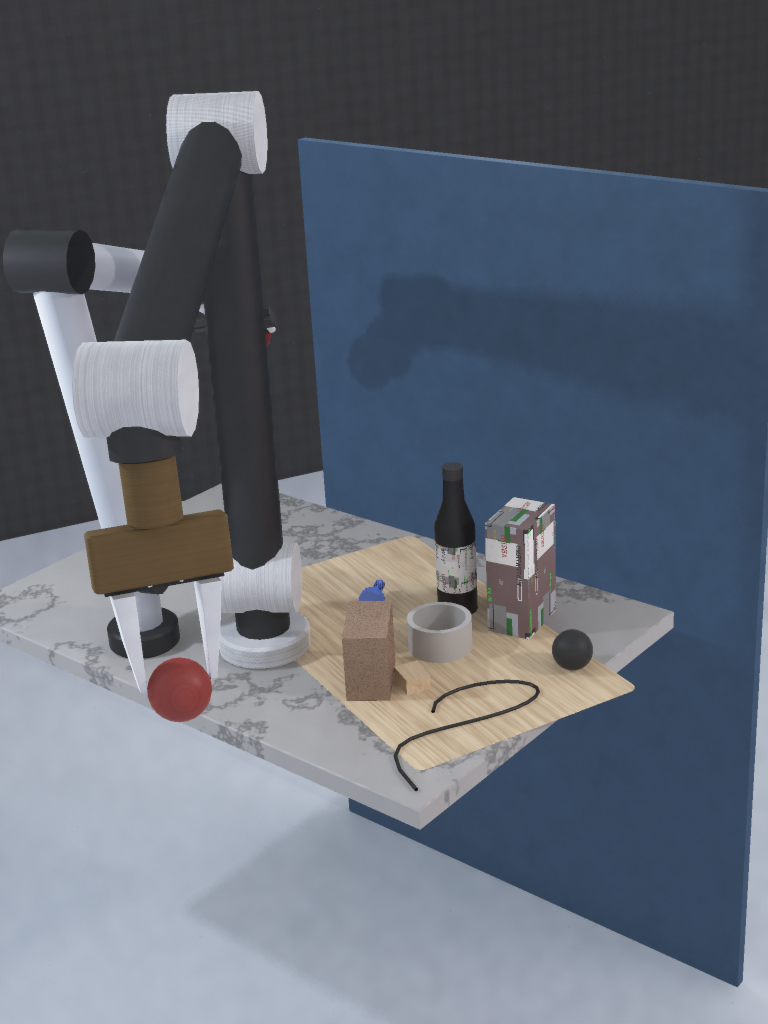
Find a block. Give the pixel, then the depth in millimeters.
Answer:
(412, 677), 2075 millimeters

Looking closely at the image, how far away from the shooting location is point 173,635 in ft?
7.29

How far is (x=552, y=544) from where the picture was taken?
2215 millimetres

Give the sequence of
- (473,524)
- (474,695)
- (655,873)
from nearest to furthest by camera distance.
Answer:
(474,695), (473,524), (655,873)

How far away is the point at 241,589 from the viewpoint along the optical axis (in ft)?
6.97

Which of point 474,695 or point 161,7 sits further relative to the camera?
point 161,7

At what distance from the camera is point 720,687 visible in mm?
2571

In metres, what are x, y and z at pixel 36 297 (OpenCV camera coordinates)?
(-0.433, -0.267, 1.908)

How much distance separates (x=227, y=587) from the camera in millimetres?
2127

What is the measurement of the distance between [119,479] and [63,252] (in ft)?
1.16

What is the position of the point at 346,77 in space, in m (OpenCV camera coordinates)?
(-0.114, -1.316, 4.634)

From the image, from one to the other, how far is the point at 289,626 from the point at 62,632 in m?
0.36

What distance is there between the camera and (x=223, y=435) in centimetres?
206.0

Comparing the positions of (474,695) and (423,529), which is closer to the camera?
(474,695)

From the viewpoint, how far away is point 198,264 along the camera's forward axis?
1.71m

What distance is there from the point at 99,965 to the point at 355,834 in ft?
2.02

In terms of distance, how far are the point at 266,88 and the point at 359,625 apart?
9.437 feet

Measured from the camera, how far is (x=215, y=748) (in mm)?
3605

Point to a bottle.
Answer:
(455, 543)
